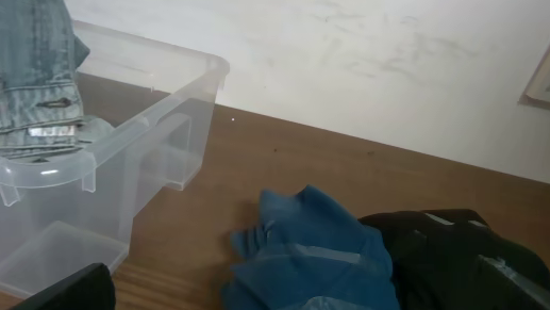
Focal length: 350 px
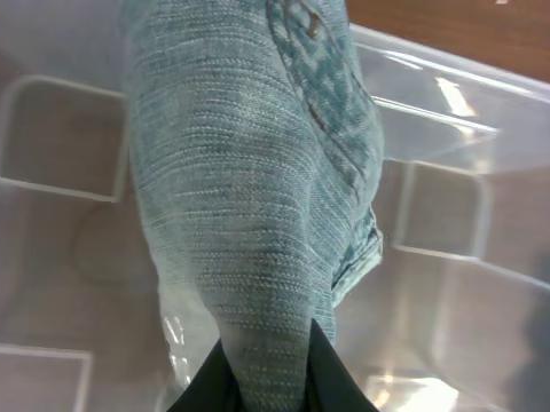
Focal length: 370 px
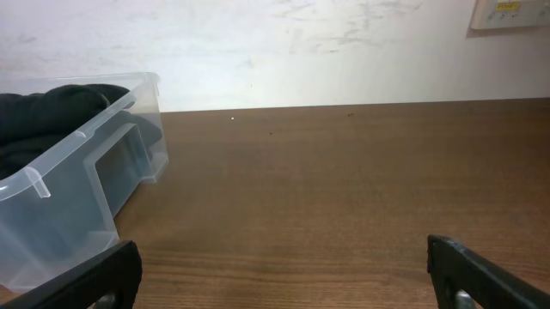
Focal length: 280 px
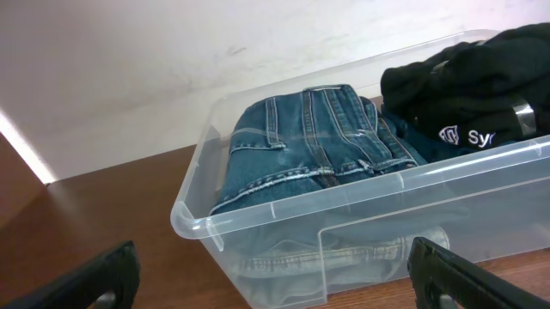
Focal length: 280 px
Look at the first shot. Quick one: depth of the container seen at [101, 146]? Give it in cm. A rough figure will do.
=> 20 centimetres
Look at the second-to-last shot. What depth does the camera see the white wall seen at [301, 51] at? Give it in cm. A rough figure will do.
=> 55 centimetres
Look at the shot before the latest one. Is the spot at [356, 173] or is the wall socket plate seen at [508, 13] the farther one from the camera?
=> the wall socket plate seen at [508, 13]
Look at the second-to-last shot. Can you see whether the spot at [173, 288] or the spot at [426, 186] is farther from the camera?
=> the spot at [426, 186]
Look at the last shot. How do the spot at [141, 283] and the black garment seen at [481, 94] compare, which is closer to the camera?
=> the black garment seen at [481, 94]
